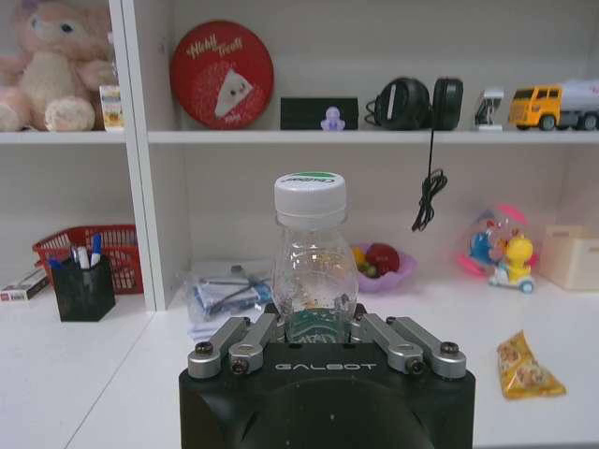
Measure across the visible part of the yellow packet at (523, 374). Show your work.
True span ≈ 6.5 cm
Endpoints: (502, 392), (539, 363)
Span in the image = √((539 - 502)² + (392 - 363)²) = 47 px
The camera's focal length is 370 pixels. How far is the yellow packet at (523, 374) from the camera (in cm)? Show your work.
Depth = focal length · true span / span in the image = 370 · 6.5 / 47 = 51.2 cm
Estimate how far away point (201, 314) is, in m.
0.68
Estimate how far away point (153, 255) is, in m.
0.69
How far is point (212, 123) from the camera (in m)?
0.78
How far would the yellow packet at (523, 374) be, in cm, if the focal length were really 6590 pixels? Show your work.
Depth = focal length · true span / span in the image = 6590 · 6.5 / 47 = 911.4 cm
